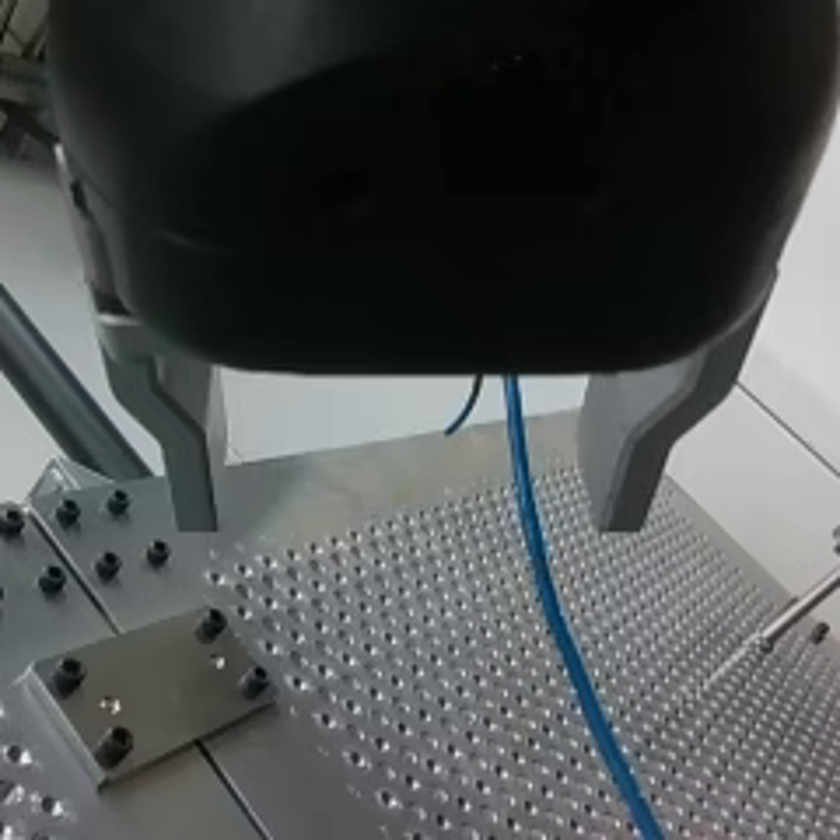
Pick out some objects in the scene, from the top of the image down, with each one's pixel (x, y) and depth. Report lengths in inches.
- black bolt: [68, 677]; 14.4 in
- black bolt: [253, 684]; 16.7 in
- silver metal plate: [173, 684]; 15.8 in
- black bolt: [117, 743]; 14.1 in

